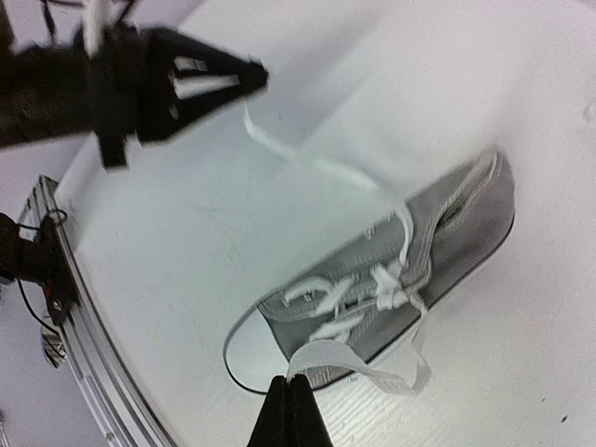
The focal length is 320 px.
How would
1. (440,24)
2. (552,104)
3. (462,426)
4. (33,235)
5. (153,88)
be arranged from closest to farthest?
(153,88), (462,426), (552,104), (440,24), (33,235)

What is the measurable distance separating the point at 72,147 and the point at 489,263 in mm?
650

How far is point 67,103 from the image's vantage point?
0.445 ft

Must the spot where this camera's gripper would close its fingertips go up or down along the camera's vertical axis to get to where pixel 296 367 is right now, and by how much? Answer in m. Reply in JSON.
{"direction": "down", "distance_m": 0.045}

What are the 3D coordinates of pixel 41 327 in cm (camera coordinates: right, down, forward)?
(-39.2, 16.2, 38.1)

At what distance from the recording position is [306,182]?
0.923ft

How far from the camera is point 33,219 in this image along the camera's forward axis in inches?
18.00

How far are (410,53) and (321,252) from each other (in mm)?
216

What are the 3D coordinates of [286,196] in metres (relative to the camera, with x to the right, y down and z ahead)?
(-0.004, -0.025, 0.286)

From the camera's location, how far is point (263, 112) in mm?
324

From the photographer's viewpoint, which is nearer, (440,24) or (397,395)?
(397,395)

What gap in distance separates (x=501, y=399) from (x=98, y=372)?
1.349 feet

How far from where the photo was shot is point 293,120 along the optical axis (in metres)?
0.305

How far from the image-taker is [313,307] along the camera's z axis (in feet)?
0.665

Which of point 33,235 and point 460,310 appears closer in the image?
point 460,310

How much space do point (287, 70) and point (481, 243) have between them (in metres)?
0.266

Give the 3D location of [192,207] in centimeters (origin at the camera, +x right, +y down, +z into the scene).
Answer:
(-10.4, -1.8, 32.6)

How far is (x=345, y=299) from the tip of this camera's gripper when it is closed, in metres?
0.105

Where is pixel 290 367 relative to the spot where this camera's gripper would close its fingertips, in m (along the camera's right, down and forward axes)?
(-0.003, 0.046, 0.111)

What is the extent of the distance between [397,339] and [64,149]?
0.610 meters

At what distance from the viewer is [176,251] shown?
0.319m

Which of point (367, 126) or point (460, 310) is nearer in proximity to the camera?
point (460, 310)

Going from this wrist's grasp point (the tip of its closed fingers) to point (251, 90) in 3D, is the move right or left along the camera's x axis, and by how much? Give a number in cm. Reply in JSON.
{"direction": "left", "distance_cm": 2.7}

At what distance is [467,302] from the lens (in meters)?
0.205

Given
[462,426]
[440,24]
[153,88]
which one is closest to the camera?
[153,88]

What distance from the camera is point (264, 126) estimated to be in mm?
318

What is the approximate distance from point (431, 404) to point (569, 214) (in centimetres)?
18.1
